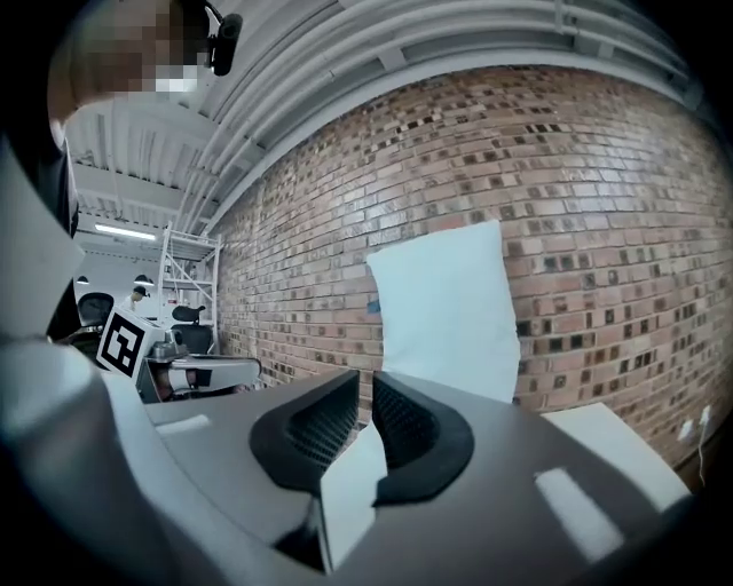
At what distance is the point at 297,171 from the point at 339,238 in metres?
0.69

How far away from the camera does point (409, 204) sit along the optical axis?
60.0 centimetres

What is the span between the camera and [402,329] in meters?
0.42

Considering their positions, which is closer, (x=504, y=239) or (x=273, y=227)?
(x=504, y=239)

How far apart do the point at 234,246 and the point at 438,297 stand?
1803 millimetres

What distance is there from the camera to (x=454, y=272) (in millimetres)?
374

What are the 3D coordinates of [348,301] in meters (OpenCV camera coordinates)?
(-0.078, 0.052, 0.702)

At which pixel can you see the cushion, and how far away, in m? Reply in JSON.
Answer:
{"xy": [452, 308], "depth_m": 0.364}

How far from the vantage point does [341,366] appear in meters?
0.70

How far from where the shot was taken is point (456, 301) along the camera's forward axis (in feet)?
1.19

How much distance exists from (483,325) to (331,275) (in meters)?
0.61

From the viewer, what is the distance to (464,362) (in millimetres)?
343

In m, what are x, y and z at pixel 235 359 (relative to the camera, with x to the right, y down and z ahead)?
(-0.154, 0.083, 0.164)

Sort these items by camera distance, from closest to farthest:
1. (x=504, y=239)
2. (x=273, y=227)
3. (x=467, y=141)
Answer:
1. (x=504, y=239)
2. (x=467, y=141)
3. (x=273, y=227)

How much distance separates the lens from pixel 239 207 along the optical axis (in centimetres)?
143.0

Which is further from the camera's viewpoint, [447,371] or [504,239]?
[504,239]

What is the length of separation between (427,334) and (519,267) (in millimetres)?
360

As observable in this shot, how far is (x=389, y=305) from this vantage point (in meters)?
0.45
